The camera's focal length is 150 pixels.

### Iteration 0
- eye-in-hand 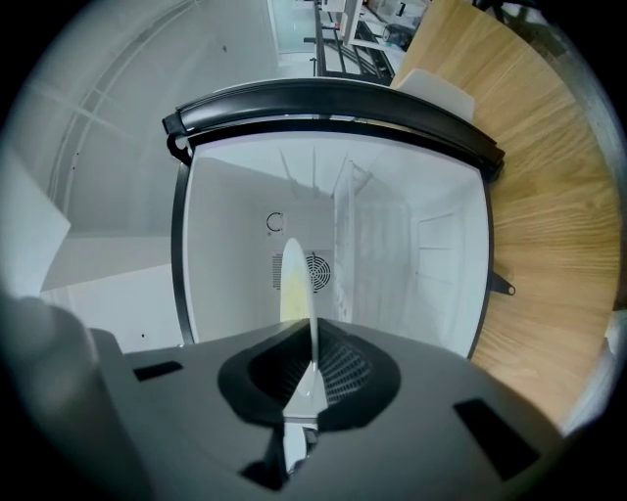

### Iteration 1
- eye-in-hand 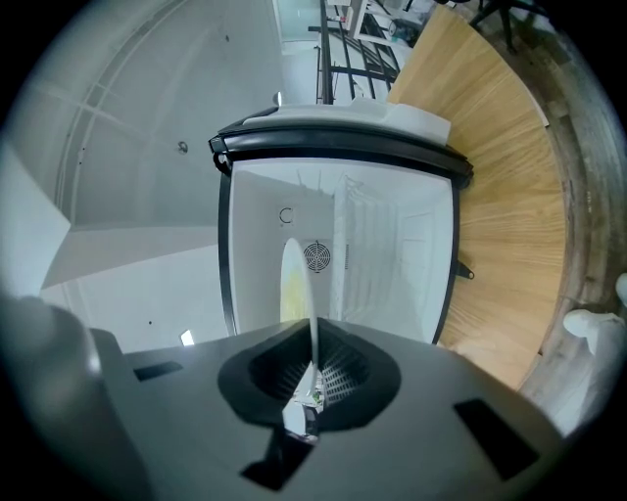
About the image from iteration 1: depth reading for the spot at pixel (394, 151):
0.185 m
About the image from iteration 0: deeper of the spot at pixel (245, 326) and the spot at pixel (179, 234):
The spot at pixel (245, 326)
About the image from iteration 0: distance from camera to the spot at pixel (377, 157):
0.155 m
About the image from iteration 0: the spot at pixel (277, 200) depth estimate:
0.314 m
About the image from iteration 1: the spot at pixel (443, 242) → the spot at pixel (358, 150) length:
0.250 m
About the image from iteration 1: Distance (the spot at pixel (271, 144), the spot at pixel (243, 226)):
0.148 m
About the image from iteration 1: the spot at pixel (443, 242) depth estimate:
0.250 m
